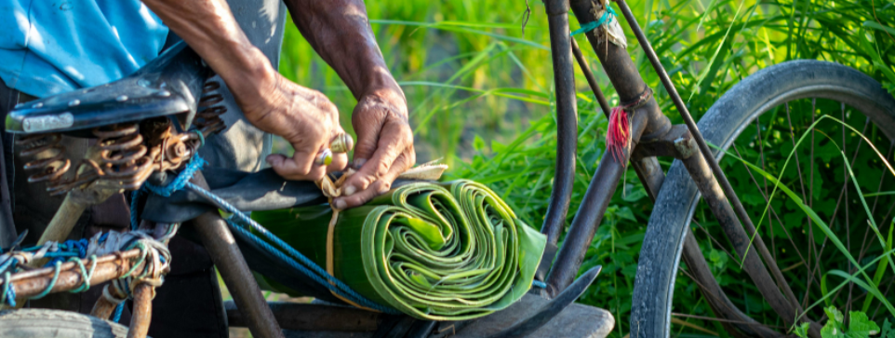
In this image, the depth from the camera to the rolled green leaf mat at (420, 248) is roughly 129.5 centimetres.
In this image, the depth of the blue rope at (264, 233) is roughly 126.4 centimetres.
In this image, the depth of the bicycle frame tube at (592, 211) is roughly 159.2 centimetres.
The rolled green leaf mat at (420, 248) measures 17.7 centimetres across.
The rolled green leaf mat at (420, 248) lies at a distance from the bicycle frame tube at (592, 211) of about 40.4 centimetres.
